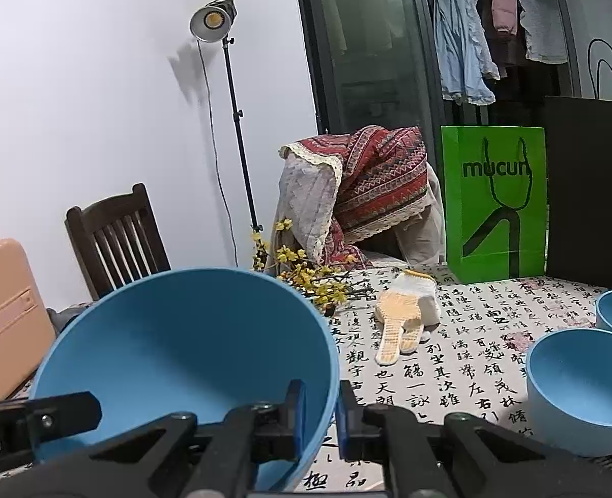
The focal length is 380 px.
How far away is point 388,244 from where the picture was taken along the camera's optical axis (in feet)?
4.40

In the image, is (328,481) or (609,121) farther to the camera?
(609,121)

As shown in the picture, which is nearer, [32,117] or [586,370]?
[586,370]

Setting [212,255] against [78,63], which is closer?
[78,63]

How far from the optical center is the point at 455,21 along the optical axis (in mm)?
2240

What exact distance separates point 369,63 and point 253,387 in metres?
2.14

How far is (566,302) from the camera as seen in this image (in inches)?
20.06

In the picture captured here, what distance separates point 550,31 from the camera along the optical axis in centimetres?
220.0

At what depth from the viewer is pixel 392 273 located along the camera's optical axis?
73.3 centimetres

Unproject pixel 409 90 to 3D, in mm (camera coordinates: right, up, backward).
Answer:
(580, 925, -1987)

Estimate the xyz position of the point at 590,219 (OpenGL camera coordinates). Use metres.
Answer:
(0.493, 0.070, -0.523)

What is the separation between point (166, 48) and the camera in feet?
5.09

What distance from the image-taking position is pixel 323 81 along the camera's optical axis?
1.95m

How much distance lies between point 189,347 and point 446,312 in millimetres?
449

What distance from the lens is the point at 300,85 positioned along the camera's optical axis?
190.5 centimetres

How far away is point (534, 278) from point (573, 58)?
2111 millimetres

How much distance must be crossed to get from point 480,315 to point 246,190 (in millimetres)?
1535

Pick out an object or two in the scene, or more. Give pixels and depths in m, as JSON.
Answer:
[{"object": "glossy green bag", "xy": [496, 202], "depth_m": 0.589}]
